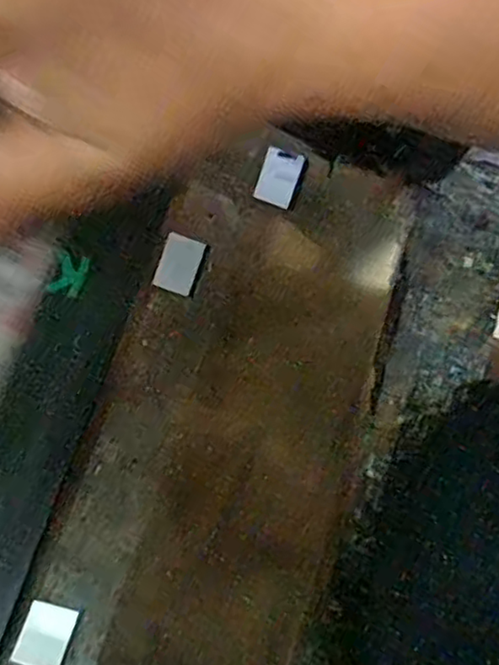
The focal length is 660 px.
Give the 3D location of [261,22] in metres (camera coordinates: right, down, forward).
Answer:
(0.003, -0.086, 0.183)

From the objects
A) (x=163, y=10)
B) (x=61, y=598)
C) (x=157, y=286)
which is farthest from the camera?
(x=157, y=286)

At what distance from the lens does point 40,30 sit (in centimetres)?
13.2

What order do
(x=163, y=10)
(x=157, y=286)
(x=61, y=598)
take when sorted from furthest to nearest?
1. (x=157, y=286)
2. (x=61, y=598)
3. (x=163, y=10)

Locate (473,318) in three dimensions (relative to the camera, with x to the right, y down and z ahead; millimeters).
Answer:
(162, -10, 484)

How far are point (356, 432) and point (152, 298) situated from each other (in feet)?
0.56

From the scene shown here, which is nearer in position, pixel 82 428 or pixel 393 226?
pixel 82 428

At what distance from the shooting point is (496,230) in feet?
1.63

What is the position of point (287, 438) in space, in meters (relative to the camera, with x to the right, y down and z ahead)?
(0.026, 0.075, 0.463)

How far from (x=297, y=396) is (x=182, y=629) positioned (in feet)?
0.57

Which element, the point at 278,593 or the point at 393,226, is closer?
the point at 278,593

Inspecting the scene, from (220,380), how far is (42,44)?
0.35 m

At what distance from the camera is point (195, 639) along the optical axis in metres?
0.43

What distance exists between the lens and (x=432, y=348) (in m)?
0.48

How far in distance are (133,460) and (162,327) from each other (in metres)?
0.09

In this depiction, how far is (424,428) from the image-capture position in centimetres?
45.8

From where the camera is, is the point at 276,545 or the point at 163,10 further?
the point at 276,545

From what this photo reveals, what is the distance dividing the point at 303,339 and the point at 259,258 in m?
0.07

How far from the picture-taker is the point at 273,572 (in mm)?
440

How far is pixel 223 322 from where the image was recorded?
46.9 cm

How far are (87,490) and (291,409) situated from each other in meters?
0.15

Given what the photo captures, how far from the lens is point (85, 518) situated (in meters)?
0.43

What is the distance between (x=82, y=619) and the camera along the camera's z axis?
1.351 feet
